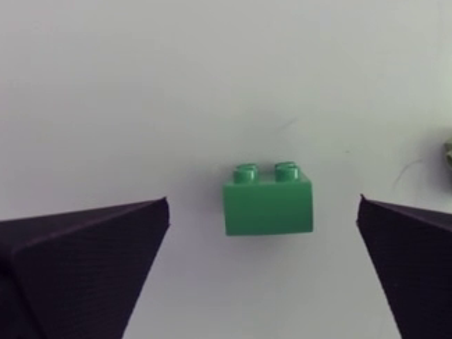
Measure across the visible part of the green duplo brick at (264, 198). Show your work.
Actual size ≈ 3.1 cm
Opposite edges: (222, 200), (311, 197)
Apparent size = sqrt((311 - 222)^2 + (200 - 197)^2) = 89 px
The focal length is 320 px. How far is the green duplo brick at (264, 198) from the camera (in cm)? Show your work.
Distance = focal length * actual size / apparent size = 320 * 3.1 / 89 = 11.1 cm
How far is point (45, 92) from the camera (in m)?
0.14
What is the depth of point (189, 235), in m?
0.14
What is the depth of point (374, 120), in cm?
14.0
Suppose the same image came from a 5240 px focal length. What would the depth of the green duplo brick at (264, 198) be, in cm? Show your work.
Distance = focal length * actual size / apparent size = 5240 * 3.1 / 89 = 182.5 cm
